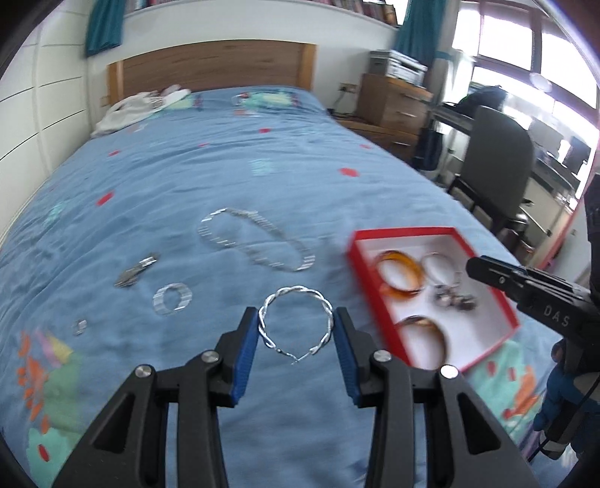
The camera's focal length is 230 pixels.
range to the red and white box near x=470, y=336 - 22.5 centimetres
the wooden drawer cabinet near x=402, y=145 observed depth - 162.6 centimetres
